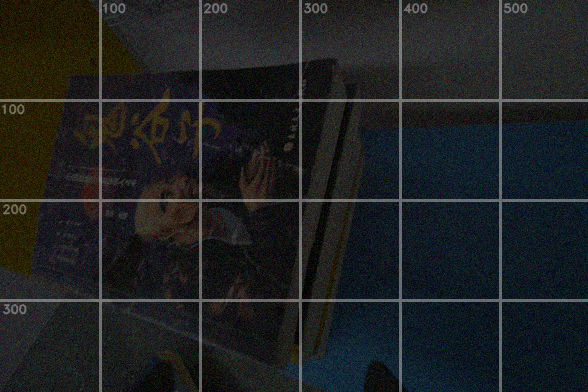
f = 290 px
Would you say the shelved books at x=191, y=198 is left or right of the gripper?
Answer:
Left.
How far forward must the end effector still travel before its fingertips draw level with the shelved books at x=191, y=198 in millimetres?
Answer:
93 mm.
